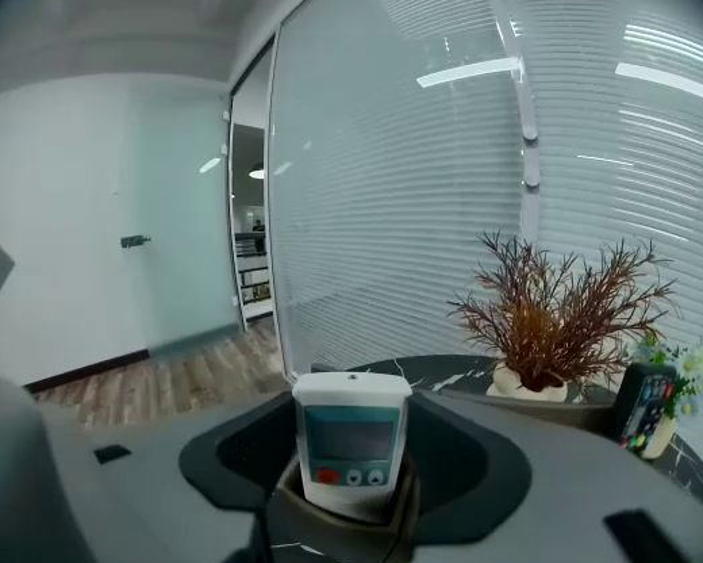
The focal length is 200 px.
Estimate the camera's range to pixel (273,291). Roughly 113.7 centimeters.
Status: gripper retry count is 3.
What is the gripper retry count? 3
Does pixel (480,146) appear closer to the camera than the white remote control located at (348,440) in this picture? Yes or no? No.
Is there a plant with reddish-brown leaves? Yes
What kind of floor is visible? Wood-look planks
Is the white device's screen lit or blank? Blank
